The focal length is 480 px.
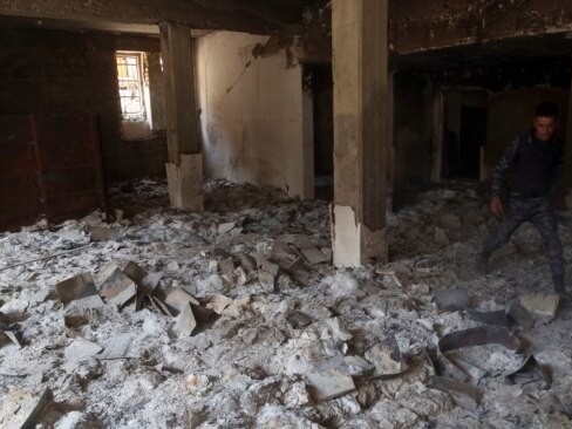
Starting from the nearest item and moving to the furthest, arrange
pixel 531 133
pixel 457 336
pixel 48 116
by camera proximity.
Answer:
pixel 457 336
pixel 531 133
pixel 48 116

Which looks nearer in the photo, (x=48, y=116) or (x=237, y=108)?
(x=48, y=116)

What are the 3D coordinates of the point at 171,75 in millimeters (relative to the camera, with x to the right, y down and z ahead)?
(-1764, -2151, 7455)

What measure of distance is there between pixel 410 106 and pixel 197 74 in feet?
17.6

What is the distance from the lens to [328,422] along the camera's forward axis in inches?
105

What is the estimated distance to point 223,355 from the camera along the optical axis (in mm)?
3403

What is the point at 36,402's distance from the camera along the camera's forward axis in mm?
2792

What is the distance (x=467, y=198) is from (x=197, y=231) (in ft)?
14.5

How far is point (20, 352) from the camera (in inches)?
141

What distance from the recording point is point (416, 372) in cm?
309

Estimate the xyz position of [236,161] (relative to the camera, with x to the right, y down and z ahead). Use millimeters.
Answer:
(-1100, -1186, 10646)

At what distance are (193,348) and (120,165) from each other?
28.9ft

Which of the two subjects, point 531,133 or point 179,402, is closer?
point 179,402

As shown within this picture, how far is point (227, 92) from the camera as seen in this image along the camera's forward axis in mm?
10480

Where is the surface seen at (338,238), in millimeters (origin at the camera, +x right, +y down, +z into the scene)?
(553, 253, 5013)

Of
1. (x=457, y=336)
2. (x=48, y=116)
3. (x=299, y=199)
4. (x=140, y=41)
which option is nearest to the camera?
(x=457, y=336)

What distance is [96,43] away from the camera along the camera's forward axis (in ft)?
34.8

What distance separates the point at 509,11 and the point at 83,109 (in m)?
8.94

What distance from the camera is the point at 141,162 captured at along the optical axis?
1176 centimetres

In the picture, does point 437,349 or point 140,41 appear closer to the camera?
point 437,349

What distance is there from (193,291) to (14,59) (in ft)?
26.3

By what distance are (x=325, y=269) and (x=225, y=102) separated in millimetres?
6651

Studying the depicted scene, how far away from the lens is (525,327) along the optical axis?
3.63 m
